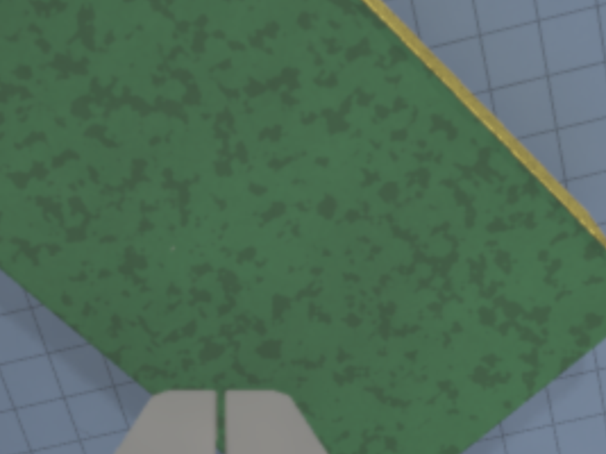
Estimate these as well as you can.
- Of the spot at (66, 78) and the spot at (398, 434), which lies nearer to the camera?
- the spot at (66, 78)
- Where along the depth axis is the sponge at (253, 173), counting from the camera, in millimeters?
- approx. 149 mm
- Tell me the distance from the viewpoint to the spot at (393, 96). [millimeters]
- approx. 146 mm
